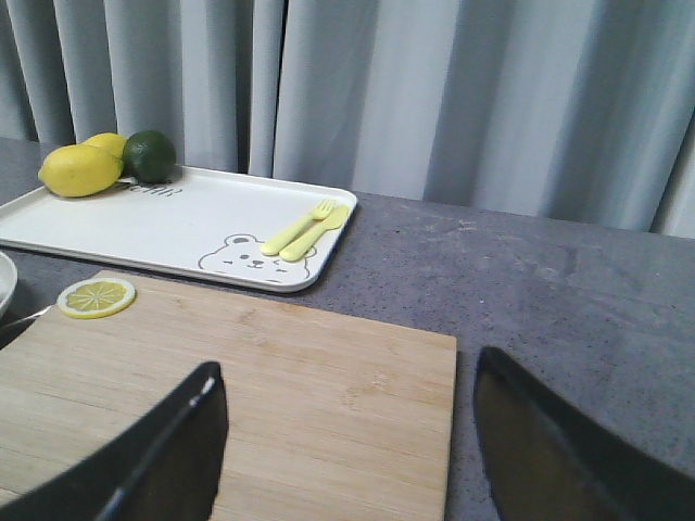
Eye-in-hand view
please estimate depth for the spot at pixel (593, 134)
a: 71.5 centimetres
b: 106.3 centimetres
a
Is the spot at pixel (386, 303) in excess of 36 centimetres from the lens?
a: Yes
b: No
a
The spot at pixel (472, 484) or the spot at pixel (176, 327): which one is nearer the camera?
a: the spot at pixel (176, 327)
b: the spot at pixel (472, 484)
b
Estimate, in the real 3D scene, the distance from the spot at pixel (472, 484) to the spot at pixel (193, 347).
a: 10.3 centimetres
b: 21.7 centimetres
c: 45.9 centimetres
b
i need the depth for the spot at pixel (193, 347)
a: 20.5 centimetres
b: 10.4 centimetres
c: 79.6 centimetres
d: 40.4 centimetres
d
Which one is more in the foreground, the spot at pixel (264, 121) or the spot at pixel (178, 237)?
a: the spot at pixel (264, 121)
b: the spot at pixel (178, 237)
b
